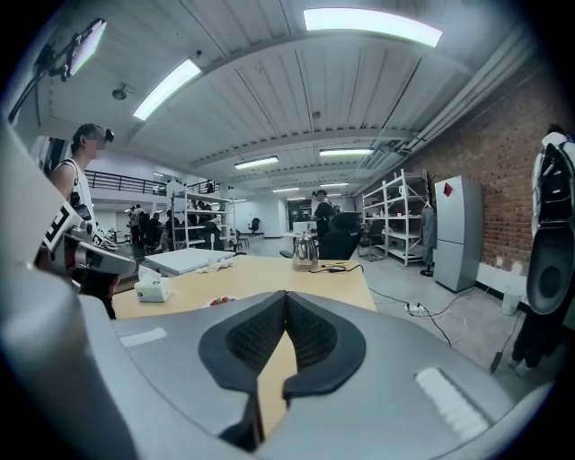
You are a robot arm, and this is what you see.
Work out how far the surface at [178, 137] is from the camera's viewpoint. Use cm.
200.1

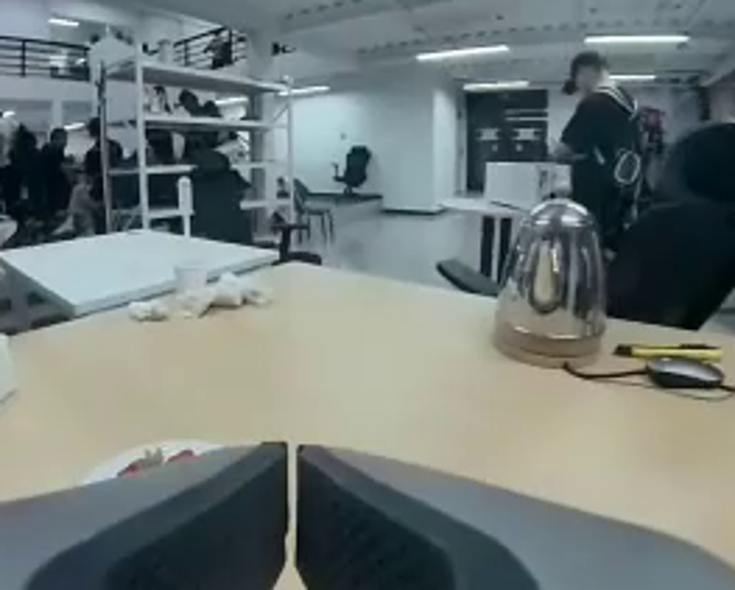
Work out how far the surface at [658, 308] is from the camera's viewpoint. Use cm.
73.2

